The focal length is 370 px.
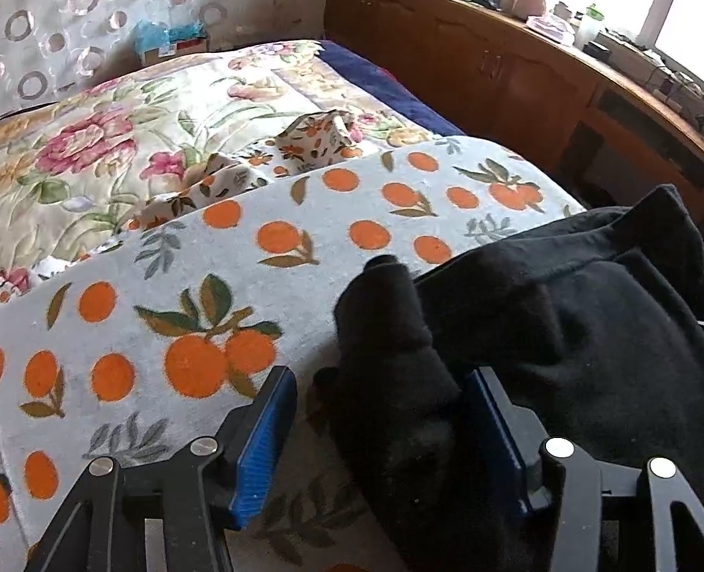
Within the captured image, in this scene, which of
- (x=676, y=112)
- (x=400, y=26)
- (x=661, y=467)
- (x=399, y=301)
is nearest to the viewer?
(x=661, y=467)

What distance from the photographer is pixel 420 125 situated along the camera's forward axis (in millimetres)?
793

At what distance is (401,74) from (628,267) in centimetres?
156.1

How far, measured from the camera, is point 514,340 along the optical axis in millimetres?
124

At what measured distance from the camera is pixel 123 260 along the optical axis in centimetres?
15.1

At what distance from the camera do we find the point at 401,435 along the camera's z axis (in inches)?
3.85

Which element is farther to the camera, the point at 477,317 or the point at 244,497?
the point at 477,317

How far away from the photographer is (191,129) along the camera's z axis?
67.9cm

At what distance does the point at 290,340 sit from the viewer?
139 mm

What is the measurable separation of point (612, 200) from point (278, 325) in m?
1.393

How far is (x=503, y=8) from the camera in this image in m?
1.112

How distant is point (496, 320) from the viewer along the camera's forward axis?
0.129 meters

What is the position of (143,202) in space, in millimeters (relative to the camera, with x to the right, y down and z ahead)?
(-344, -136, 532)

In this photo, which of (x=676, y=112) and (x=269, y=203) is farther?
(x=676, y=112)

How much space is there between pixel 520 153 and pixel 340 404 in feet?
4.308

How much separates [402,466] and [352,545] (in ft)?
0.112

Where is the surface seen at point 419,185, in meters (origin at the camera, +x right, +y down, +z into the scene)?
(0.039, -0.059, 0.211)

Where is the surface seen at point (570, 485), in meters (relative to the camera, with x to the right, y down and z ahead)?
(0.043, 0.040, 0.057)

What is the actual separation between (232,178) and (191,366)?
40.9 cm

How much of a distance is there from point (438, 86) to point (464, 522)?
151.9cm

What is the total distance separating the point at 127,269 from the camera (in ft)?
0.487

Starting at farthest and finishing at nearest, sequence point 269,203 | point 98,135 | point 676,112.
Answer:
1. point 676,112
2. point 98,135
3. point 269,203

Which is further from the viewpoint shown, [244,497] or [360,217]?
[360,217]
